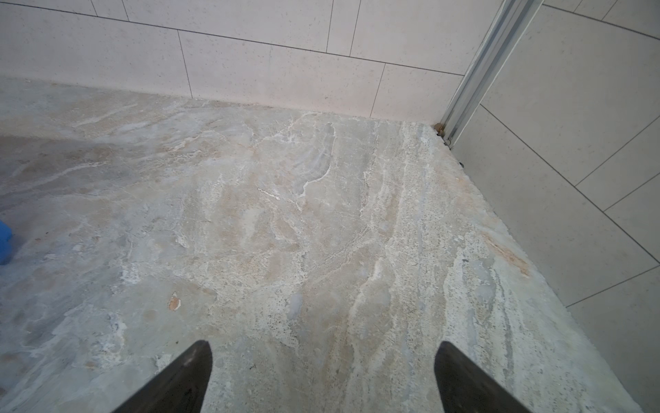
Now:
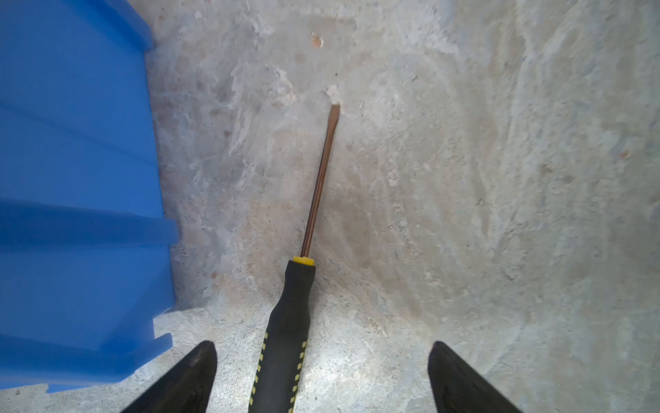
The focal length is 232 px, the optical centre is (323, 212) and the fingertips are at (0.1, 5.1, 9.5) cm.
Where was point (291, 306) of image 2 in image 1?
out of view
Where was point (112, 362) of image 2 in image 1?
out of view
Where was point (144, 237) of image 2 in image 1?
out of view
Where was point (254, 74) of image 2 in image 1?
[90, 320]
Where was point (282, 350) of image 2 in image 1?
out of view
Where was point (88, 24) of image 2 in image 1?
out of view
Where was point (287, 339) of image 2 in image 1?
out of view
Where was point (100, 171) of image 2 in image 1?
out of view
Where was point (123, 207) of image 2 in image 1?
out of view
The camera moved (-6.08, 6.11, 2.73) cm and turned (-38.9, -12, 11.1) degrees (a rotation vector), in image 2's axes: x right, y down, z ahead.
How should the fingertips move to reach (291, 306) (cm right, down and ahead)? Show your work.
In image 1: out of view, so can't triangulate
Estimated depth ≈ 13.1 cm
Right of the camera ≈ -1.8 cm
Down from the camera ≈ 5.0 cm
From the fingertips = (right, down, depth) − fingertips = (-1.8, 5.0, 13.1) − (0.1, 5.1, 9.5) = (-1.9, -0.1, 3.6) cm
Between the fingers? no
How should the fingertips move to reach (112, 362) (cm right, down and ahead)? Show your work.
In image 1: out of view, so can't triangulate
Estimated depth ≈ 10.5 cm
Right of the camera ≈ -9.6 cm
Down from the camera ≈ 6.4 cm
From the fingertips = (right, down, depth) − fingertips = (-9.6, 6.4, 10.5) − (0.1, 5.1, 9.5) = (-9.7, 1.3, 1.0) cm
Between the fingers? no
